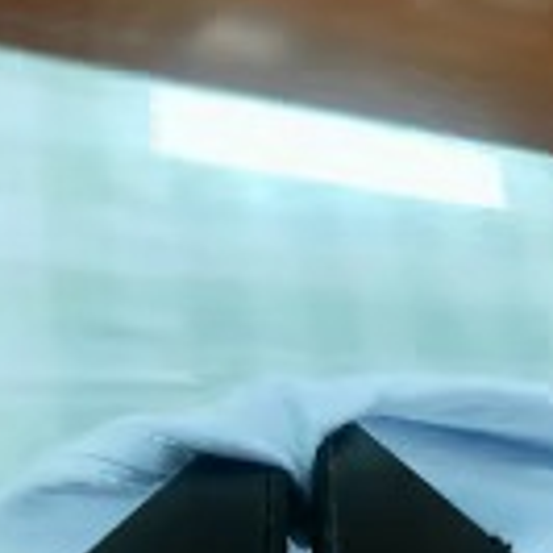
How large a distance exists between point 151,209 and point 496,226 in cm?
26.0

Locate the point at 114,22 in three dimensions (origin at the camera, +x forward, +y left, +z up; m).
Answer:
(0.623, 0.100, 0.157)

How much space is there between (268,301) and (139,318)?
3.24 inches

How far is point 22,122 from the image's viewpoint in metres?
0.564

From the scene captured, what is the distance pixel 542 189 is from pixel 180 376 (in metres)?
0.342

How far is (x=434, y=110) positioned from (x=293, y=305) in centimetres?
21.2

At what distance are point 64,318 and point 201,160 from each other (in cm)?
14.1

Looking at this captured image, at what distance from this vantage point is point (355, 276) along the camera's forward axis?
0.629 meters

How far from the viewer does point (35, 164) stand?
0.558 m

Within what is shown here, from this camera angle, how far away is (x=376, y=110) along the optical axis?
2.282 feet

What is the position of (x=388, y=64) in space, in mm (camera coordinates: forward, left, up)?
(716, -81, 152)

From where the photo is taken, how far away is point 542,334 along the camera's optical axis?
2.236 feet

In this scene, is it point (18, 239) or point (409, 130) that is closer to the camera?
point (18, 239)

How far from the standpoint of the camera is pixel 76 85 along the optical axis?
591mm

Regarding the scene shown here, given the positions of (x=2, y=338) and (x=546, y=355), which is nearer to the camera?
(x=2, y=338)

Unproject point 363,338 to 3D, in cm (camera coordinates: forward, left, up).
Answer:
(61.1, -5.4, -3.8)

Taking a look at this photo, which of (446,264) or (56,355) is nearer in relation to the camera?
(56,355)

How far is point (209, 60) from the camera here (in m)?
0.644

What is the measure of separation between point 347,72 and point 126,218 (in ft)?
0.700

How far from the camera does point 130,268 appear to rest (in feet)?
1.832

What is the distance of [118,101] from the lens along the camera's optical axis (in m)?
0.600
